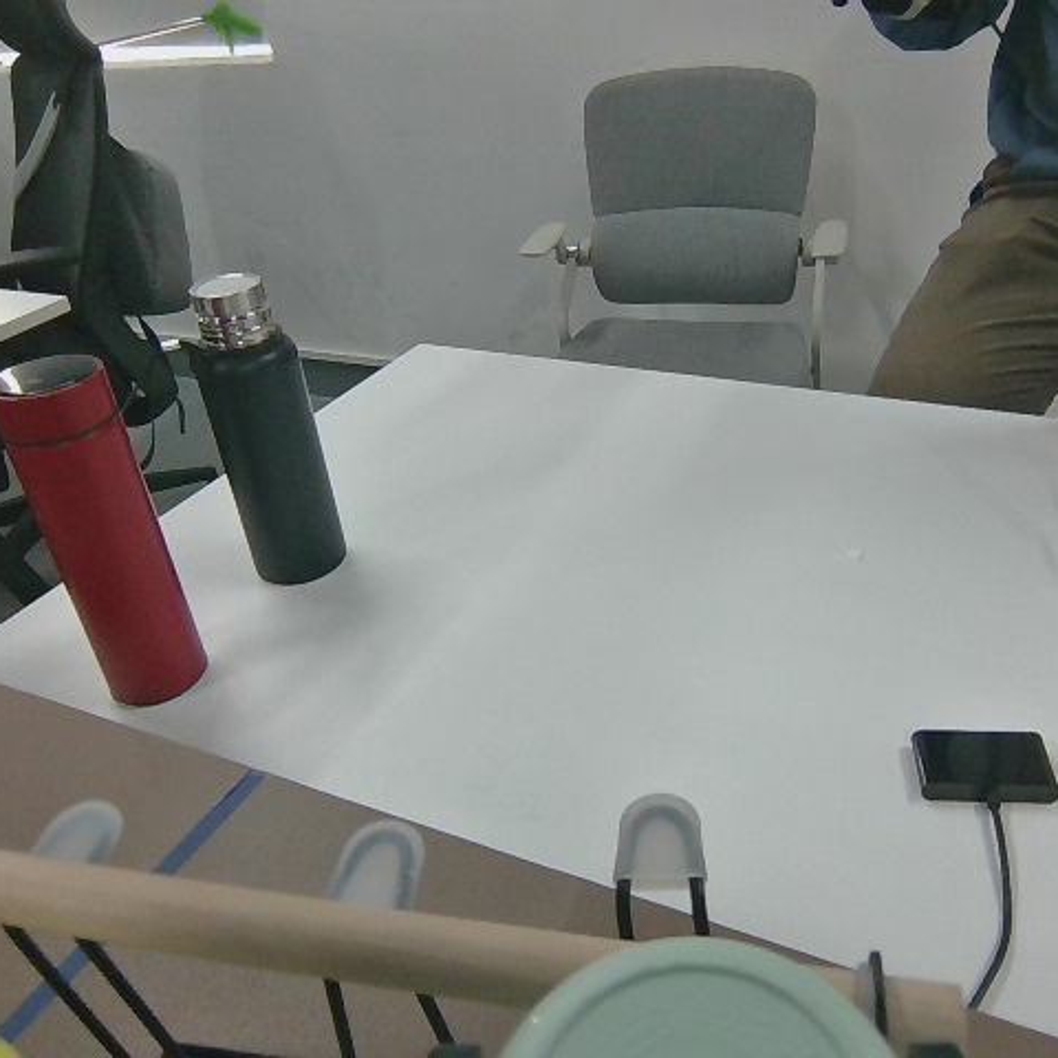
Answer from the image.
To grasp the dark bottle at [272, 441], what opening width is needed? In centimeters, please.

Approximately 6.7 centimeters

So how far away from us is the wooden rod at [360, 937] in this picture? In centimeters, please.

Approximately 20.4 centimeters

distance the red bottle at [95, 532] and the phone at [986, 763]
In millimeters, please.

Approximately 539 millimeters

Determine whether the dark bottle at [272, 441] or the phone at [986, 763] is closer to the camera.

The phone

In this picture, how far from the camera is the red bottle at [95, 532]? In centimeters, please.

Approximately 61.4 centimeters

